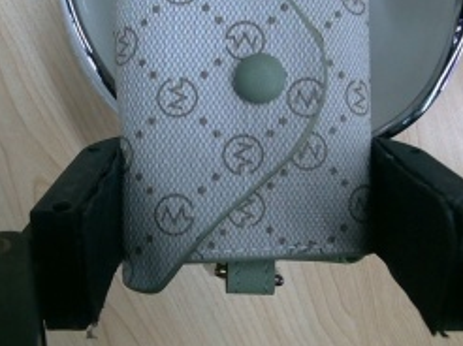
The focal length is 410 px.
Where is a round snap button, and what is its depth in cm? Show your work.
Location: (243, 83)
Endpoints: (233, 70), (283, 86)
Apparent span = √((283 − 233)² + (86 − 70)²) = 52 px
Actual span ≈ 1.0 cm
Distance from the camera = focal length × actual span / apparent span = 410 × 1.0 / 52 = 7.9 cm
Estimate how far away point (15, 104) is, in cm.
18.1
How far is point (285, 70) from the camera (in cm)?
8.2
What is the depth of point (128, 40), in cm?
8.1
